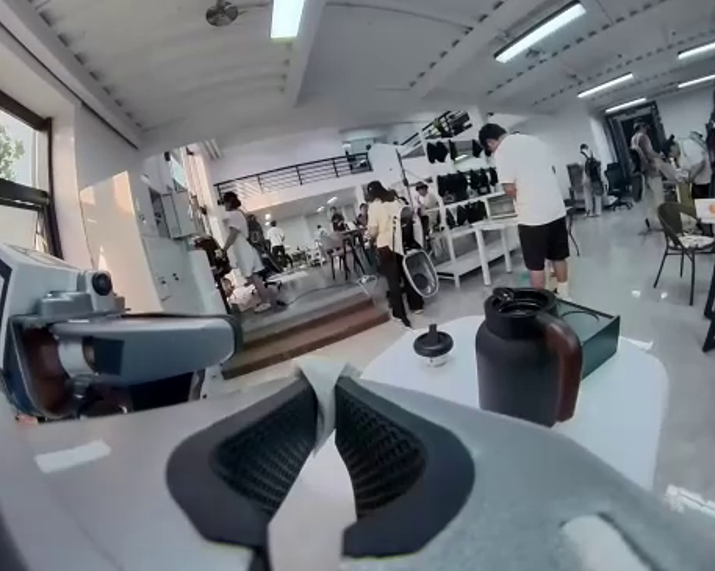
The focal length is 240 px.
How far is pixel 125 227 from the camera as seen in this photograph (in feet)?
3.417

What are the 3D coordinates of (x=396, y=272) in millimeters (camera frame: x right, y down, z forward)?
(374, -117, 2263)

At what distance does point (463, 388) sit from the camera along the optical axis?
438 millimetres

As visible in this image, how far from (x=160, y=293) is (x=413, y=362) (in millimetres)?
1541

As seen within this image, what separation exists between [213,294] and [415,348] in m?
2.423

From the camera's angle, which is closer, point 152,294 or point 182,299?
point 152,294

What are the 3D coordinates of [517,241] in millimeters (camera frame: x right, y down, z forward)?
(2617, -658, 3520)

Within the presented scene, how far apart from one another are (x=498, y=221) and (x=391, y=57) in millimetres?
2191

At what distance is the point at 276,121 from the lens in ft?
7.541

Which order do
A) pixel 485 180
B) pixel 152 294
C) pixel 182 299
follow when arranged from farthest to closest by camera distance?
pixel 485 180
pixel 182 299
pixel 152 294

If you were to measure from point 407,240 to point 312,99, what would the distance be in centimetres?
213.3

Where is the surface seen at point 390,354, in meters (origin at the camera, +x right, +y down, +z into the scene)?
(0.091, 0.188, 0.644)

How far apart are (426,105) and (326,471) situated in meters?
4.188

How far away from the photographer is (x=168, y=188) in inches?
102.55

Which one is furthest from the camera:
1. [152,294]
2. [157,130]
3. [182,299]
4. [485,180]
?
[485,180]

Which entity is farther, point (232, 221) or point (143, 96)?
point (232, 221)

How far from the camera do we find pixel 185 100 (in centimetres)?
162.6

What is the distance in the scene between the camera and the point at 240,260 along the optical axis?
104.40 inches

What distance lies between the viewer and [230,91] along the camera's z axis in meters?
1.806

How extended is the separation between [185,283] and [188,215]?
0.602 metres

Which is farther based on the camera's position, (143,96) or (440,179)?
(440,179)

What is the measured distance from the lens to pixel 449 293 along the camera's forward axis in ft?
8.985

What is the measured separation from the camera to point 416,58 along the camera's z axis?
6.928ft
